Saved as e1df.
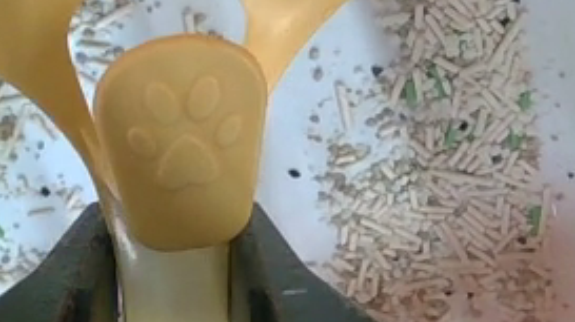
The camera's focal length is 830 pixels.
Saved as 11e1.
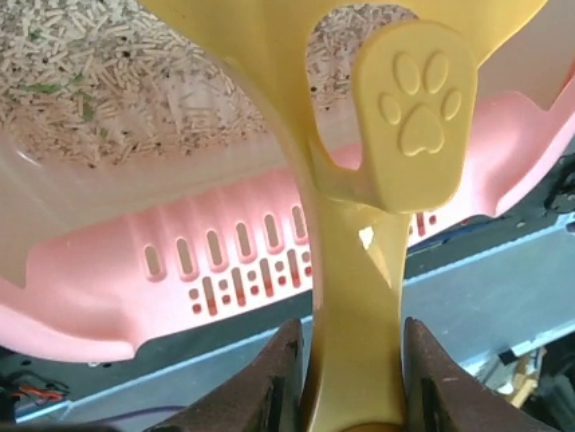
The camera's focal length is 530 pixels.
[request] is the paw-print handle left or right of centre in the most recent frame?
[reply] right
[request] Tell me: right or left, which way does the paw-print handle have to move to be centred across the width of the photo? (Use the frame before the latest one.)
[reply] right
